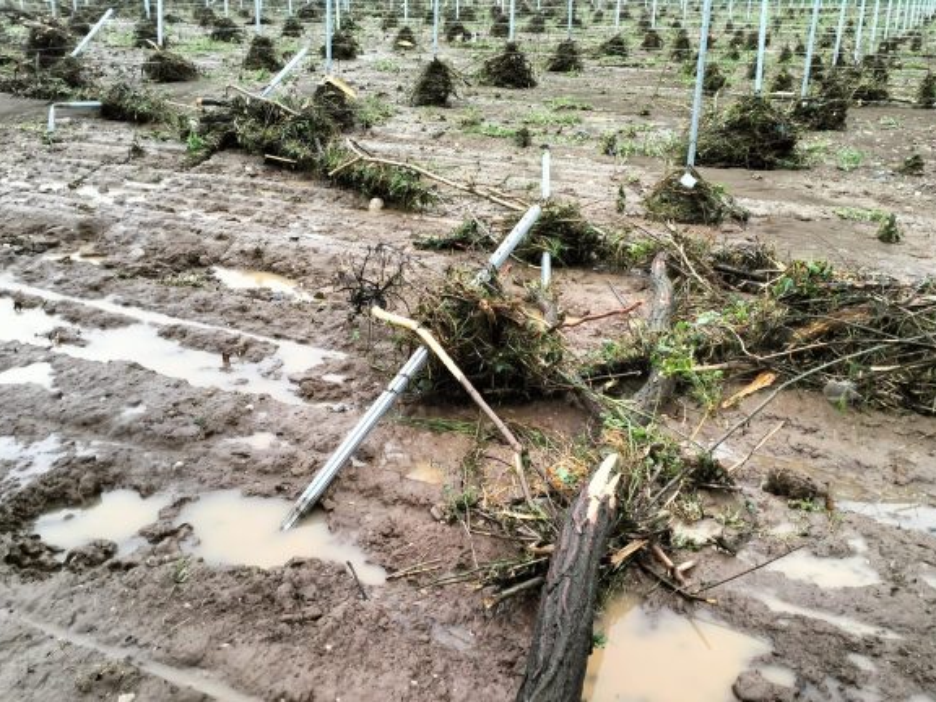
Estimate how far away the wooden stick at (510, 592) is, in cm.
343.8
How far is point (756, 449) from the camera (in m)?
4.617
